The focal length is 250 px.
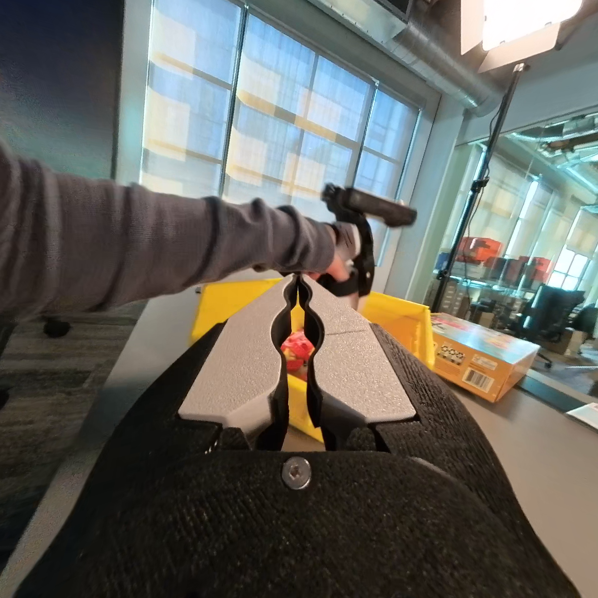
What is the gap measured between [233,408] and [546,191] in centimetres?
678.3

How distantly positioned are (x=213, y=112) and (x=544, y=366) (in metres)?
4.753

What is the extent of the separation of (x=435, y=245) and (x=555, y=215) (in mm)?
3431

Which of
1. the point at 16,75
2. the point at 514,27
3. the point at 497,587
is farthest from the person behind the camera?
the point at 16,75

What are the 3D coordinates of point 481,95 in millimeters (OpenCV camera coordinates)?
(1916, -2135, 2632)

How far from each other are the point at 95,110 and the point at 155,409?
1420 mm

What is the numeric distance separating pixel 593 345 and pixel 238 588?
737.2 centimetres

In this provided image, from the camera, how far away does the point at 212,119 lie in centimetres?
241.3

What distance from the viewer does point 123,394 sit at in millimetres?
221

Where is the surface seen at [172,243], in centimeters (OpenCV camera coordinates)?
(-11.8, -5.1, 23.4)

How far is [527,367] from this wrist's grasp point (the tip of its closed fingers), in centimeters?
52.9

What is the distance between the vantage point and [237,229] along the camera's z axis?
0.256 m

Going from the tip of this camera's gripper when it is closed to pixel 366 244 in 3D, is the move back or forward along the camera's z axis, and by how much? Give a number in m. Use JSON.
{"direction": "forward", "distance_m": 0.149}

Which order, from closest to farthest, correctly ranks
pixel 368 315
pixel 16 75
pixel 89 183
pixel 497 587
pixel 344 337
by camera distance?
pixel 497 587
pixel 344 337
pixel 89 183
pixel 368 315
pixel 16 75

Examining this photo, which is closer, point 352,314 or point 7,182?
point 352,314

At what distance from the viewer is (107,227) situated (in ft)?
0.669

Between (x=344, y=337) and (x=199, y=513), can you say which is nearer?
(x=199, y=513)

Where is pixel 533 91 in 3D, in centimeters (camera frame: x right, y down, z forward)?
(227.1, -200.5, 242.7)

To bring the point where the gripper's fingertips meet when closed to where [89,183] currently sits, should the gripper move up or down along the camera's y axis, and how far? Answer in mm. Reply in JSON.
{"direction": "up", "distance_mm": 80}

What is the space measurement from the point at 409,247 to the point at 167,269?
364.3 cm

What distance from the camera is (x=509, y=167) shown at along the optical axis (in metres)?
4.144

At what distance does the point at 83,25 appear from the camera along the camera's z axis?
0.907 meters

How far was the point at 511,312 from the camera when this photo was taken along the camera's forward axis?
12.596 ft

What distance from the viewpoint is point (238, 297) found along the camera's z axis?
297 millimetres

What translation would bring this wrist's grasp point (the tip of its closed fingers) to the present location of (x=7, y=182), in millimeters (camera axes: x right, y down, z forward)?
(-190, -63, 10)

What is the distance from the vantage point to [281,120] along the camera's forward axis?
8.730 feet

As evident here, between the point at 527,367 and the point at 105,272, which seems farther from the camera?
the point at 527,367
